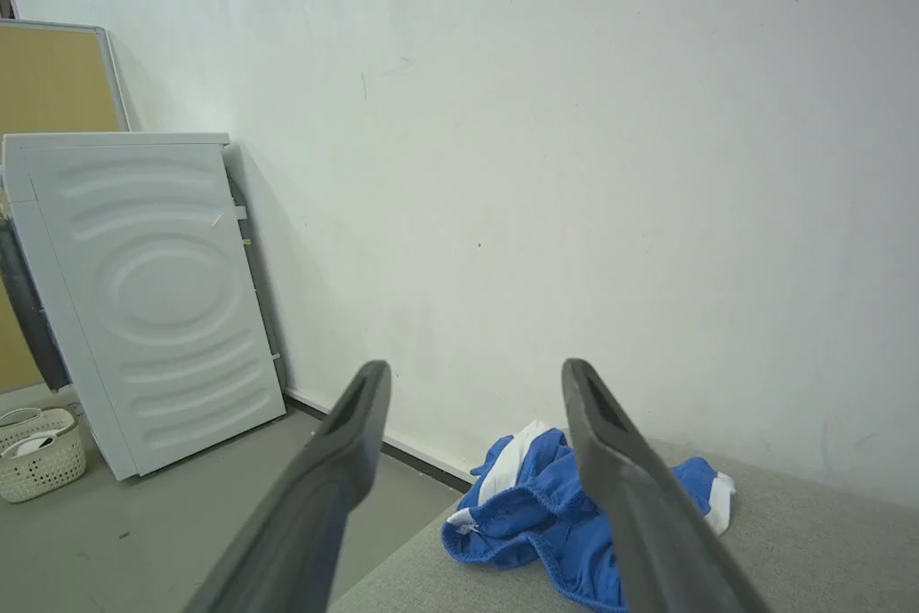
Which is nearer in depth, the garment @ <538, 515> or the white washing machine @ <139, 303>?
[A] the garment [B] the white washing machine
A

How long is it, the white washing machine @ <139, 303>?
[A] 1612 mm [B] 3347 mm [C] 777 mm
C

